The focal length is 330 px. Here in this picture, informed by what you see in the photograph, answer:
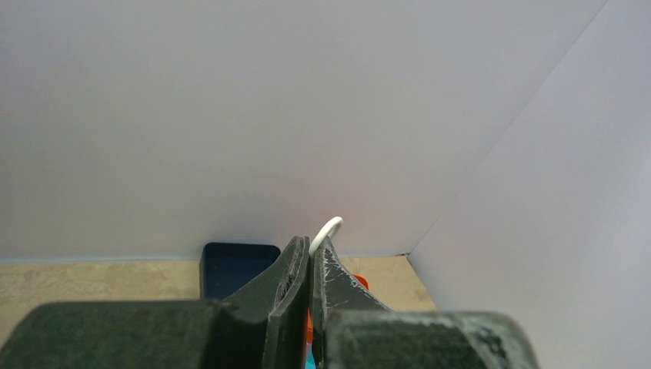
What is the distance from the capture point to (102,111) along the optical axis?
0.507 meters

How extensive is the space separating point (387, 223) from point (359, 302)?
2.960 feet

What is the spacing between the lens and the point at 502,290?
84.3 cm

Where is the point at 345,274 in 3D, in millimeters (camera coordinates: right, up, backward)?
(6, -26, -96)

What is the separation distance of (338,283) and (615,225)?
2.684 ft

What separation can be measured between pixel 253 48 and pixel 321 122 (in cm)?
19.1

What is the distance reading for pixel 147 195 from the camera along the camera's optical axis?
0.630 meters

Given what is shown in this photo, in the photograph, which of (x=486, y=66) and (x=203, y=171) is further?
(x=486, y=66)

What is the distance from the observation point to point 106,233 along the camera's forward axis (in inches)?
25.89

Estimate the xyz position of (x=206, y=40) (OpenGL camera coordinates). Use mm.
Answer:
(-175, 212, -489)

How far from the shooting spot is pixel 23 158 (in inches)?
20.27

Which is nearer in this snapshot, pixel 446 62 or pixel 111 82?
pixel 111 82

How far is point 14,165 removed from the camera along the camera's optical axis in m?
0.518

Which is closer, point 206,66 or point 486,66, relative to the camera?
point 206,66

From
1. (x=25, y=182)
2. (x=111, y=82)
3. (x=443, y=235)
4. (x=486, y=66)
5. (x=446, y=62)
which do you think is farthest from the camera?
(x=443, y=235)

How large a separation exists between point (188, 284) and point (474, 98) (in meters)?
0.760

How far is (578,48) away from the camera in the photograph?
2.436ft

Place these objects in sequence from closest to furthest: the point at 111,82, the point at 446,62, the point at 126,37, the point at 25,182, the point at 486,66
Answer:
the point at 126,37 < the point at 111,82 < the point at 25,182 < the point at 446,62 < the point at 486,66

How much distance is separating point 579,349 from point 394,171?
0.549 metres

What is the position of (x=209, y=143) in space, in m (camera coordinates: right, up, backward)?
(-0.209, 0.074, -0.602)

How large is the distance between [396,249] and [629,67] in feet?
2.369

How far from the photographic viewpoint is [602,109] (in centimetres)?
69.2

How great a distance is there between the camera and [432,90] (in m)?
0.689
